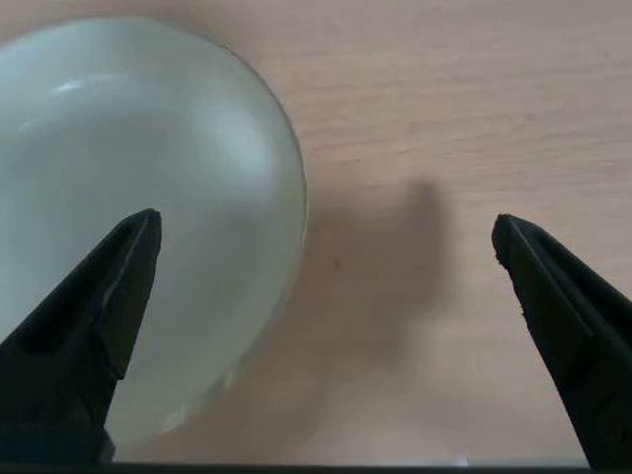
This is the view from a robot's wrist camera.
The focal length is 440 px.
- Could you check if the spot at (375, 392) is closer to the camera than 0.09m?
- no
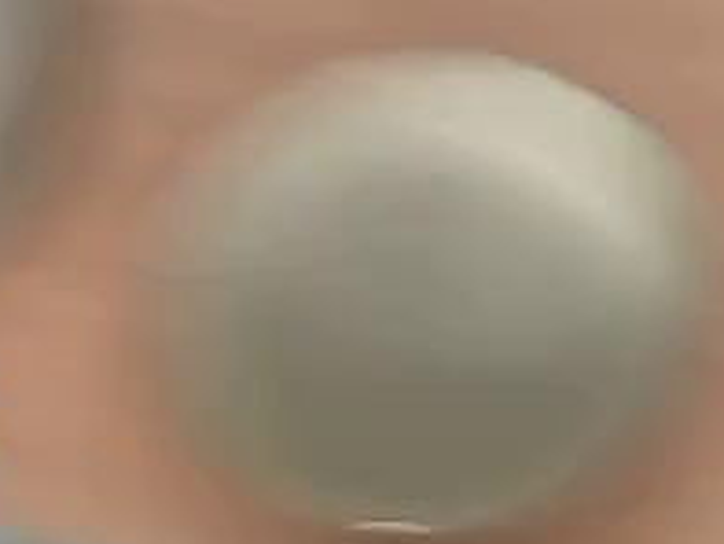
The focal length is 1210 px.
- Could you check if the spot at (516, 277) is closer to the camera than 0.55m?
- yes
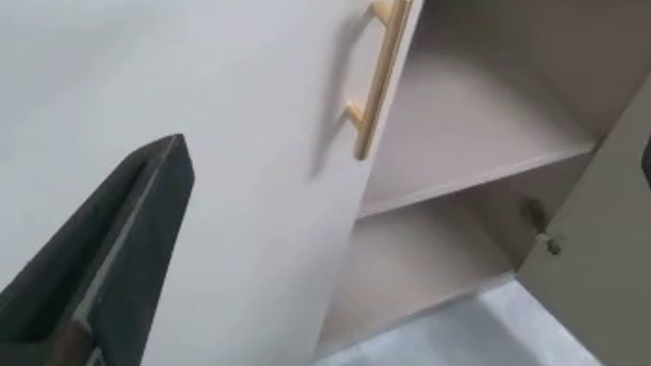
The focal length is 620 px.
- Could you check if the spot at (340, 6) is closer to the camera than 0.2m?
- no
